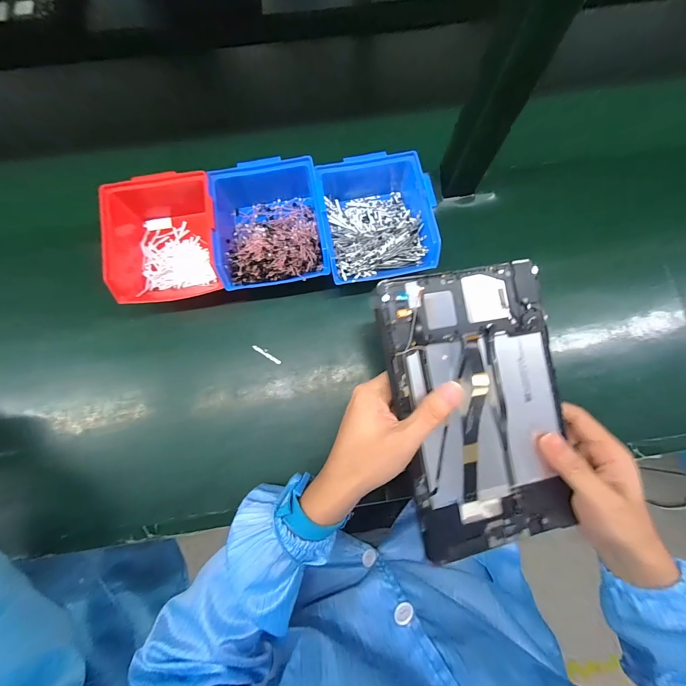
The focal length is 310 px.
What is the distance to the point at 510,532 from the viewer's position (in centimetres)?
26.6

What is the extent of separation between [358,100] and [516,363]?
103.9 cm

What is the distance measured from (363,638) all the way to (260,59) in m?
1.183

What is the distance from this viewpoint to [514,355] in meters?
0.280

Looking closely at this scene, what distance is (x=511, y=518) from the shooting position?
10.56 inches

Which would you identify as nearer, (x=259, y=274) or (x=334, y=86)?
(x=259, y=274)

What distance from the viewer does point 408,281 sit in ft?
0.880

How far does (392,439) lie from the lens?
241mm

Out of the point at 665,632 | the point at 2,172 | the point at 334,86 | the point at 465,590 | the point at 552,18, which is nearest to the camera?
the point at 552,18

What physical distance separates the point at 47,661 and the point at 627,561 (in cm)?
50.0

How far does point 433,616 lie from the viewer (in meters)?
0.294

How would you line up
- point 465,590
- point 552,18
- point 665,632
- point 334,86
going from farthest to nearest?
point 334,86 → point 465,590 → point 665,632 → point 552,18

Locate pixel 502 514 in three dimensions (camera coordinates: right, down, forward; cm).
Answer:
(13.9, 14.9, 26.8)

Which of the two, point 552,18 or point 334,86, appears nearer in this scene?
point 552,18

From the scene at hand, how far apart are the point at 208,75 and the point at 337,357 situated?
82.4 centimetres

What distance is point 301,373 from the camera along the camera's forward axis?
1.200 ft

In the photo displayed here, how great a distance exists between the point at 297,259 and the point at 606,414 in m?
0.402

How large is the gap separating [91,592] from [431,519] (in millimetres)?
515

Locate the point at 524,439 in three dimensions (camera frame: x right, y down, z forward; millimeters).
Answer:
(165, 88, 282)

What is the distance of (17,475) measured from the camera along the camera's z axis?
1.223 ft

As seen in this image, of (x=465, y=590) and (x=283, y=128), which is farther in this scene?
(x=283, y=128)

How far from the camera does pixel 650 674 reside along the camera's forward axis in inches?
11.03

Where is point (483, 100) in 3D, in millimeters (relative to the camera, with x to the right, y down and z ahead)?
(130, -225, 286)
